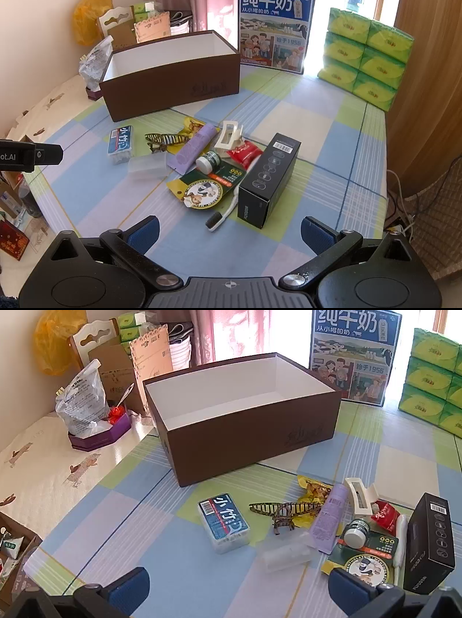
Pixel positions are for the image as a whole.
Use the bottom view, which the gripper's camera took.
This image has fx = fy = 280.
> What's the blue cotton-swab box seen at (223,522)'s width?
5.3 centimeters
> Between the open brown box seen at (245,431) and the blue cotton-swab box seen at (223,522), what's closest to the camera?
the blue cotton-swab box
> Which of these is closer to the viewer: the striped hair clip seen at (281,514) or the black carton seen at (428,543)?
the black carton
